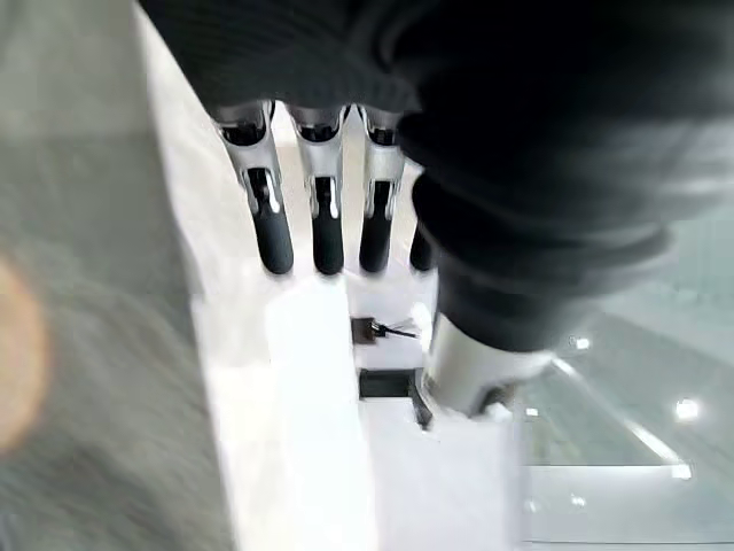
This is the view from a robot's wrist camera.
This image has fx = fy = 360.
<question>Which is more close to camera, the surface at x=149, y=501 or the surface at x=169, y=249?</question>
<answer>the surface at x=169, y=249</answer>
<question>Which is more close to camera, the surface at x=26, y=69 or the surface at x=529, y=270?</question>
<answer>the surface at x=529, y=270</answer>
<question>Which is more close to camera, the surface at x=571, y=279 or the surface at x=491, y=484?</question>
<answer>the surface at x=571, y=279</answer>
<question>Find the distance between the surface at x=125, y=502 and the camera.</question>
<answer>22 centimeters</answer>
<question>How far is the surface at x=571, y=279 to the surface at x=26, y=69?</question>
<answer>26 centimeters</answer>
